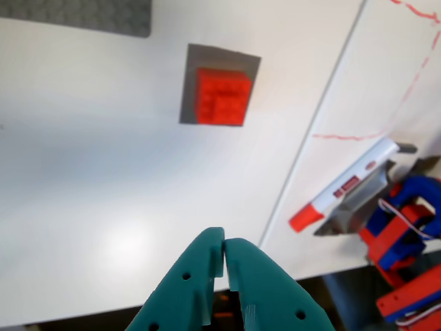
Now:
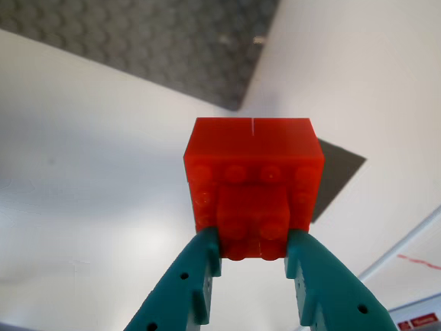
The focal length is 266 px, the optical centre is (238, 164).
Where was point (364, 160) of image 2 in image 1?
[260, 58]
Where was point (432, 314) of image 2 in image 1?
[354, 176]
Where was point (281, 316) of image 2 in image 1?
[249, 221]
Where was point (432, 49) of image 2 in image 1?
out of view
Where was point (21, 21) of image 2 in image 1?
out of view
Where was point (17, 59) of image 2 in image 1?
out of view
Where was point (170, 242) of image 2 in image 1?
[135, 179]
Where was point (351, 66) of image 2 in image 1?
out of view
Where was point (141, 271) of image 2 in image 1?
[119, 217]
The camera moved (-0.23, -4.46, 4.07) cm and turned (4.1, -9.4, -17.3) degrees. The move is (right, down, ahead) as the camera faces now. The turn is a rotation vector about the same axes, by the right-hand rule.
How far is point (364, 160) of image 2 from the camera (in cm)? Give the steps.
Match in image 1: (260, 58)
Lens distortion: small
With the camera's turn undone = (260, 58) rotated by (-4.1, 9.4, 17.3) degrees = (332, 94)
Shift in y = 94 - 160 = -66 px
Pixels from centre = 94 - 164 = -70 px
Depth = (focal length * move down - pixels from centre * move ahead) / shift = (266 * (-4.46) - (-70) * 4.07) / (-66) = (-1186.36 - (-284.9)) / (-66) = -901.46 / (-66) = 13.7 cm
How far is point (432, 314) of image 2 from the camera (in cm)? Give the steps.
Match in image 1: (354, 176)
Lens distortion: small
With the camera's turn undone = (354, 176) rotated by (-4.1, 9.4, 17.3) degrees = (398, 241)
Shift in y = 241 - 314 = -73 px
Pixels from centre = 241 - 164 = 77 px
Depth = (focal length * move down - pixels from centre * move ahead) / shift = (266 * (-4.46) - 77 * 4.07) / (-73) = (-1186.36 - 313.39) / (-73) = -1499.75 / (-73) = 20.5 cm
